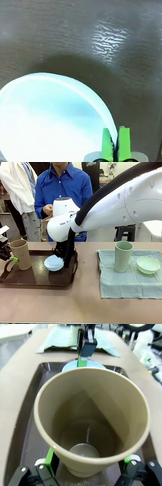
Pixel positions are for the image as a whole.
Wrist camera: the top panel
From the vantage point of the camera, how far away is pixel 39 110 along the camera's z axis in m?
0.175

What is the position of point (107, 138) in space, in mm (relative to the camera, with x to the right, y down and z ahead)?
(17, 38, 131)

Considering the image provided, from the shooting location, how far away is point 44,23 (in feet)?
0.638

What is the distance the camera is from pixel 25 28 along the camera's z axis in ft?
0.660

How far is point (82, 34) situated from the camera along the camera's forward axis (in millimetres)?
188

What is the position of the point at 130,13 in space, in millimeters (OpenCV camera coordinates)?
(42, -60, 172)

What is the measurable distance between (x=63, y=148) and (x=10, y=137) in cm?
5.0

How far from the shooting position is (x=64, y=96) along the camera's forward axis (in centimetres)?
16.3

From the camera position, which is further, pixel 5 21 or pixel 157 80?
pixel 5 21

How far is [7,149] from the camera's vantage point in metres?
0.180

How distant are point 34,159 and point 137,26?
0.514ft

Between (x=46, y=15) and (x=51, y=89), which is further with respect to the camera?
(x=46, y=15)

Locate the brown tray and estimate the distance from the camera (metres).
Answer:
(100,15), 0.179 metres

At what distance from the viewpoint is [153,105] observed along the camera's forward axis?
0.630ft

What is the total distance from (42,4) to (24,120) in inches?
4.34

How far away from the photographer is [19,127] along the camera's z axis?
0.180 m

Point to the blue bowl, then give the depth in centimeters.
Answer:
(46, 119), 17.7 centimeters

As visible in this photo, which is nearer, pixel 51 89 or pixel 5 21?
pixel 51 89

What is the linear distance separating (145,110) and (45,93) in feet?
0.326
